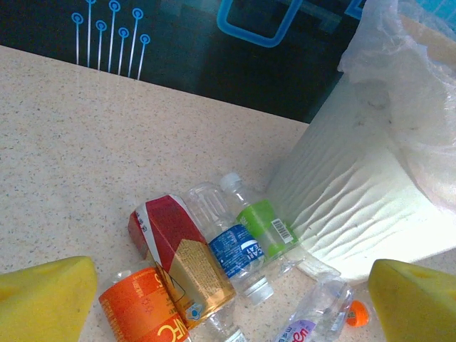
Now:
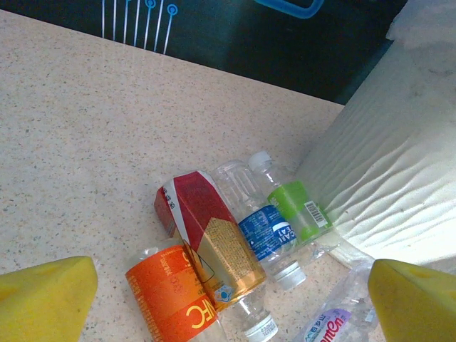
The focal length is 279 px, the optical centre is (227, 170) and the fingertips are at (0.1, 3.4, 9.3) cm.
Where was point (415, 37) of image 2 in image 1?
[356, 73]
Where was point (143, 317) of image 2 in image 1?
[116, 339]
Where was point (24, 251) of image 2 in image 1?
out of view
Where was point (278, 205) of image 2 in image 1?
[247, 224]
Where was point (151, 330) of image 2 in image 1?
out of view
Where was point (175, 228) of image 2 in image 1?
[148, 250]
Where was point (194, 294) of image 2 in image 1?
[165, 314]
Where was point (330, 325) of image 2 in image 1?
[295, 336]
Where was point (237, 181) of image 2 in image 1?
[207, 202]
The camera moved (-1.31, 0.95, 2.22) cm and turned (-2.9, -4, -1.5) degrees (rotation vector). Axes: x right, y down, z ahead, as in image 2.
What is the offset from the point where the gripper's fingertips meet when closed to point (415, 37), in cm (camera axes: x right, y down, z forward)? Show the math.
In image 1: (356, 73)
Lens distortion: small
Without the rotation = (356, 73) rotated by (2.9, 4, 1.5) degrees = (386, 57)
Disparity in x = 386 - 415 = -29 px
Pixels from centre = 386 - 227 = 159 px
Depth = (focal length × move right - pixels from centre × move ahead) / disparity = (279 × (-1.31) - 159 × 2.22) / (-29) = (-365.49 - 352.98) / (-29) = -718.47 / (-29) = 24.8 cm
Right of the camera ≈ 16.9 cm
Down from the camera ≈ -12.0 cm
Offset = (right, down, depth) - fingertips = (16.9, -12.0, 24.8) - (0.1, 3.4, 9.3) = (16.8, -15.4, 15.5) cm
Between the fingers? no
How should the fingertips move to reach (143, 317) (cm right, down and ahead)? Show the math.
In image 1: (116, 339)
Lens distortion: small
Without the rotation = (116, 339) rotated by (2.9, 4, 1.5) degrees = (137, 314)
Disparity in x = 137 - 143 = -6 px, too small to triangulate
Depth by eye ≈ 24.2 cm
Right of the camera ≈ -7.4 cm
Down from the camera ≈ 12.9 cm
Offset = (right, down, depth) - fingertips = (-7.4, 12.9, 24.2) - (0.1, 3.4, 9.3) = (-7.5, 9.5, 14.9) cm
Between the fingers? no
